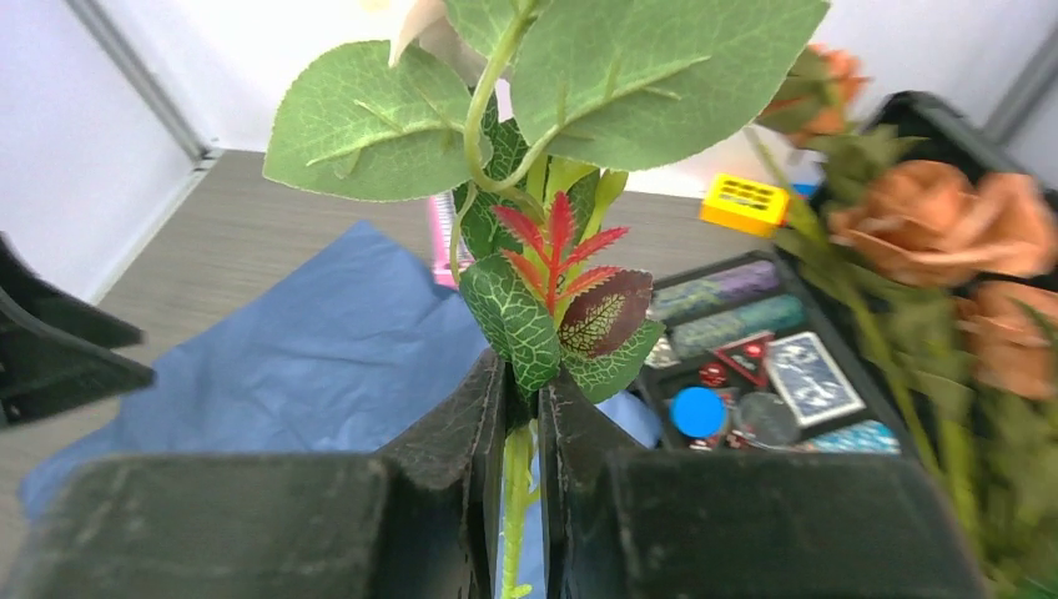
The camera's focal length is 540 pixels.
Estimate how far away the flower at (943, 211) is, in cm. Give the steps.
Actual size ≈ 3.9 cm
Endpoints: (943, 164), (943, 286)
Size in pixels = 286 − 164 = 122 px
Depth = focal length × actual size ÷ size in pixels = 540 × 3.9 ÷ 122 = 17.3 cm
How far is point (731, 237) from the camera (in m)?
0.72
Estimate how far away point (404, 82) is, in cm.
10.5
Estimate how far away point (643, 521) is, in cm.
3.6
